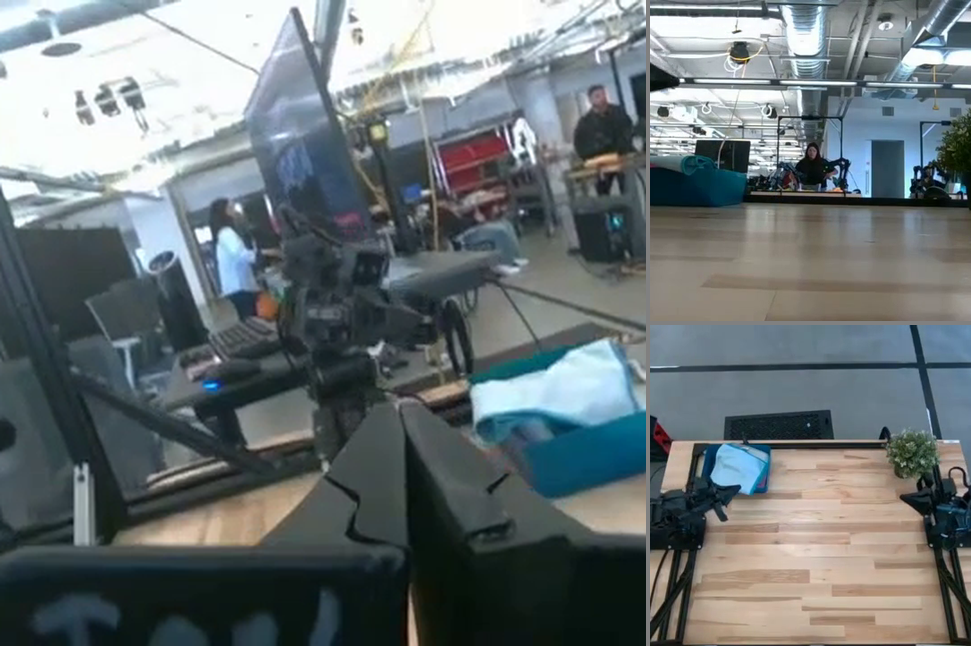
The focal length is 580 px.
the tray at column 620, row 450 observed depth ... 1.8 feet
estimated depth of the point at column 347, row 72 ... 15.1 feet
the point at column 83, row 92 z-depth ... 14.4 feet
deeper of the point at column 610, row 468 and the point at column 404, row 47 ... the point at column 404, row 47
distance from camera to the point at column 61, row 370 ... 2.6 feet
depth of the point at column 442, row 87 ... 15.3 feet
